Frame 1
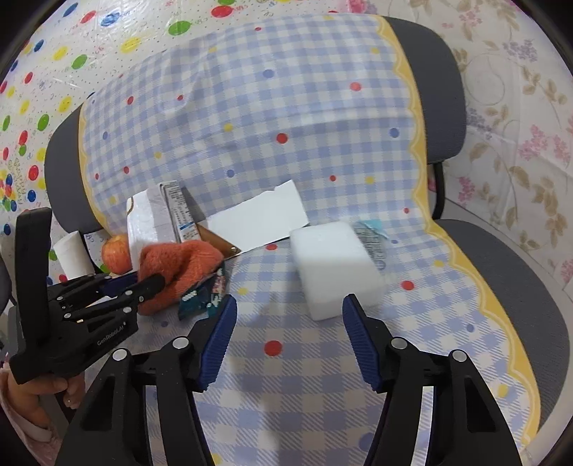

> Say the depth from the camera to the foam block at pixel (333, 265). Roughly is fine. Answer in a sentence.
In this image, the depth of the foam block at pixel (333, 265) is roughly 20cm.
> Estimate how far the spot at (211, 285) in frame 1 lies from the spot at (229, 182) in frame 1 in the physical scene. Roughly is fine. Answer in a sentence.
The 3D distance between the spot at (229, 182) in frame 1 and the spot at (211, 285) in frame 1 comes to 16cm.
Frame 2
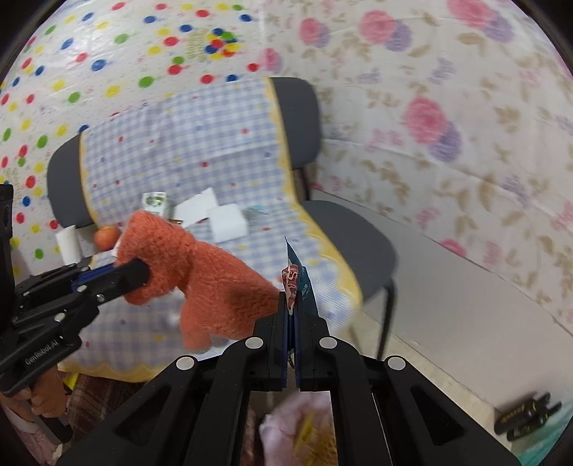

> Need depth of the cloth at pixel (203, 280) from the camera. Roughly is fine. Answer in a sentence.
The estimated depth of the cloth at pixel (203, 280) from the camera is 14cm.
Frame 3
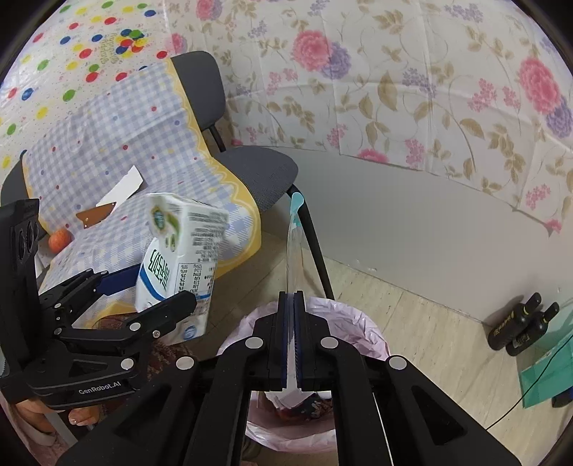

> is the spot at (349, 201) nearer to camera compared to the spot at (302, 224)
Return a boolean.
false
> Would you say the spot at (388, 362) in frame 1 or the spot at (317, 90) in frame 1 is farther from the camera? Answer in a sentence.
When the spot at (388, 362) in frame 1 and the spot at (317, 90) in frame 1 are compared by camera distance, the farther is the spot at (317, 90) in frame 1.
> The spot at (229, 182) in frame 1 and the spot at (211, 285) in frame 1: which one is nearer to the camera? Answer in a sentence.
From the camera's viewpoint, the closer of the spot at (229, 182) in frame 1 and the spot at (211, 285) in frame 1 is the spot at (211, 285) in frame 1.
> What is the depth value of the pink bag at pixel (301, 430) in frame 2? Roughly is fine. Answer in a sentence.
The pink bag at pixel (301, 430) in frame 2 has a depth from the camera of 32cm.
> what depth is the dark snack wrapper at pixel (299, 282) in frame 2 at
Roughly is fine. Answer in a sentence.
The estimated depth of the dark snack wrapper at pixel (299, 282) in frame 2 from the camera is 12cm.
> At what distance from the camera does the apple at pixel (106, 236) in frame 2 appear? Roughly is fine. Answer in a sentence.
Measured from the camera, the apple at pixel (106, 236) in frame 2 is 43cm away.
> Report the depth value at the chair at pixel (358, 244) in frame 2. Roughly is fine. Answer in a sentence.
From where the picture was taken, the chair at pixel (358, 244) in frame 2 is about 37cm away.
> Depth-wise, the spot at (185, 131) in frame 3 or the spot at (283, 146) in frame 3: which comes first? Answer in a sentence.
Of the two, the spot at (185, 131) in frame 3 and the spot at (283, 146) in frame 3, the one nearest the camera is the spot at (185, 131) in frame 3.
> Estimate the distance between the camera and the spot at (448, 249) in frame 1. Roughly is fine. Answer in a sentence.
The spot at (448, 249) in frame 1 is at a depth of 23cm.
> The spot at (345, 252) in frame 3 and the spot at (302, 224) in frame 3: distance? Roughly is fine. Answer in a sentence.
The 3D distance between the spot at (345, 252) in frame 3 and the spot at (302, 224) in frame 3 comes to 39cm.
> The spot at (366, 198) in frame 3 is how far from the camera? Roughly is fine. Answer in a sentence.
The estimated depth of the spot at (366, 198) in frame 3 from the camera is 55cm.
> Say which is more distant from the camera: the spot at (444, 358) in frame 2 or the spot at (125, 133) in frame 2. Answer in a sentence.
Of the spot at (444, 358) in frame 2 and the spot at (125, 133) in frame 2, the camera is farther from the spot at (444, 358) in frame 2.
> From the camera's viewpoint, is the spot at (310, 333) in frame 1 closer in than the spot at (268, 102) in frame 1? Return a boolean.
true
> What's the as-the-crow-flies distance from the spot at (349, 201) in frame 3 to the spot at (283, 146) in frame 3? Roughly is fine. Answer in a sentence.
The segment joining the spot at (349, 201) in frame 3 and the spot at (283, 146) in frame 3 has a length of 25cm.
